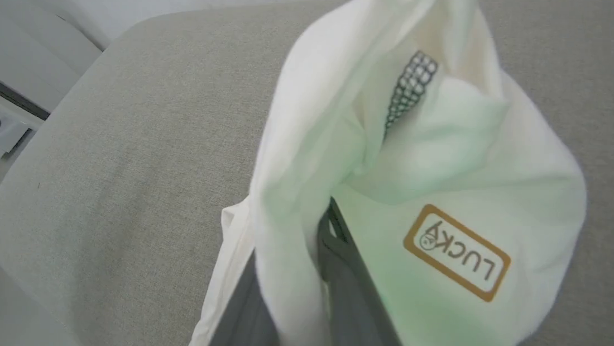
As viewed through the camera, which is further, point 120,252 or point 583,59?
point 120,252

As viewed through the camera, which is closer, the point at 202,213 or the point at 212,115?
the point at 202,213

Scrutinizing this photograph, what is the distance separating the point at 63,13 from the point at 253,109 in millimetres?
869

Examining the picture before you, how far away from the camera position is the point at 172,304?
0.204 metres

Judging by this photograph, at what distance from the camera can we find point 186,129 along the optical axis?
314 mm

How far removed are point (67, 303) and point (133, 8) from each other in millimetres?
698

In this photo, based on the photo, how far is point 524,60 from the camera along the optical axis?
0.209 metres

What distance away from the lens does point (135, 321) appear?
210mm

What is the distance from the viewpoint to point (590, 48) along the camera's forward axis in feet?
0.647

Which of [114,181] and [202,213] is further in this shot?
[114,181]

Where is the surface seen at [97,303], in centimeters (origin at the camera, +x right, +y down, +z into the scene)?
(-18.6, 11.6, 23.2)

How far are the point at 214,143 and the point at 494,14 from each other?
0.294 metres

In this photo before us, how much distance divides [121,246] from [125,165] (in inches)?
3.93

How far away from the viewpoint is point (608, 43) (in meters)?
0.194

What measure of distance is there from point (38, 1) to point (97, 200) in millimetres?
852

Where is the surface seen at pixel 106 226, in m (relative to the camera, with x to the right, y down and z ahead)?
(-0.208, 0.055, 0.279)

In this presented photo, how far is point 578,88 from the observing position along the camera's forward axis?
0.180 m

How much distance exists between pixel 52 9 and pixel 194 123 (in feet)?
2.733

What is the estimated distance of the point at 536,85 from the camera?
0.192 m

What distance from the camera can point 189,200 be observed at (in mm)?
253

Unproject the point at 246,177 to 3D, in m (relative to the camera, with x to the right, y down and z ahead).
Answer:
(-0.052, 0.004, 0.241)
